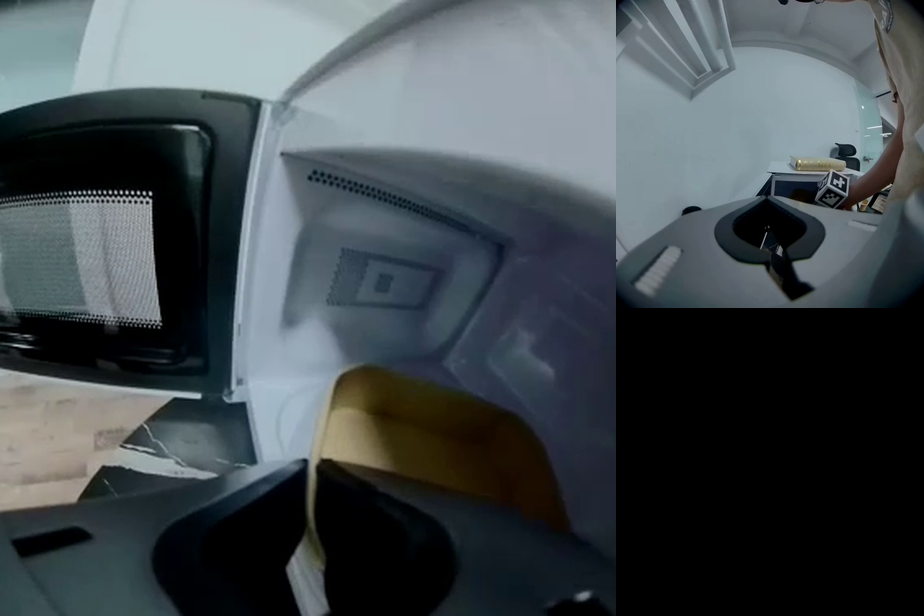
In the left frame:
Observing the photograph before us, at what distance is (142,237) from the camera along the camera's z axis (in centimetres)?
16.2

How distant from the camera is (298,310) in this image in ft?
0.648

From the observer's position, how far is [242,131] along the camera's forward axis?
0.125 metres

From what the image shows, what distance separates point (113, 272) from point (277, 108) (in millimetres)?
166

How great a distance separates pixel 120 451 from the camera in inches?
6.63

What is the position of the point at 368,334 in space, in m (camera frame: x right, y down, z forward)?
(0.064, 0.027, 0.255)

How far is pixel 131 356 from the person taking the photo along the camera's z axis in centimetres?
20.2

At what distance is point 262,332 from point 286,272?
0.181 ft

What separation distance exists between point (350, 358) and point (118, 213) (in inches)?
9.58

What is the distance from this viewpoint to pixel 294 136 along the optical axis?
0.121m

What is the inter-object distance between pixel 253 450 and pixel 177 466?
71 millimetres

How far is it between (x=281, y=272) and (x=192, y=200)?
7.5cm

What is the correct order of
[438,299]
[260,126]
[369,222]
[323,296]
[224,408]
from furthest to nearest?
[438,299]
[224,408]
[323,296]
[369,222]
[260,126]

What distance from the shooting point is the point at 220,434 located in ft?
0.689

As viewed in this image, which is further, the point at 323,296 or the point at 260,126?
the point at 323,296

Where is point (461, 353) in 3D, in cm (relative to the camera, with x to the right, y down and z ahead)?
(19.5, 5.5, 27.8)

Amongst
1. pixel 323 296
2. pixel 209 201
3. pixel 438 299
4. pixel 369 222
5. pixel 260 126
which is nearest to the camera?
pixel 260 126

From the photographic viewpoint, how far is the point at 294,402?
205mm

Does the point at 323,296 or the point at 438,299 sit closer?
the point at 323,296

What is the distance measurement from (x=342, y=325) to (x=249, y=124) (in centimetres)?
17.5

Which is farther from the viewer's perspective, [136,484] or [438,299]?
[438,299]

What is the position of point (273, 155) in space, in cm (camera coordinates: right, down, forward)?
(-1.9, -8.5, 12.9)

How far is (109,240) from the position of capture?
0.156m
